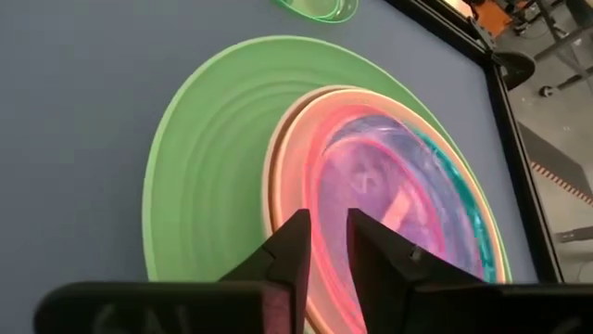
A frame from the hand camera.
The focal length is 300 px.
Question: How far is the surface at [497, 193] from where the picture was taken, in millimeters? Just the number.
Answer: 356

Question: Could you check which is nearer to the camera, the surface at [559, 40] or the surface at [66, 224]?
Answer: surface at [66, 224]

Question: quick check: the surface at [247, 153] or the surface at [408, 225] closer to cam?
Answer: surface at [247, 153]

Question: Can you estimate how far the surface at [54, 309] is from the surface at [247, 153], in millimeters? Just the number.
Answer: 138

Question: If I'm looking through this camera, how far away is the surface at [383, 90], in millimeters? Just the number.
Answer: 240

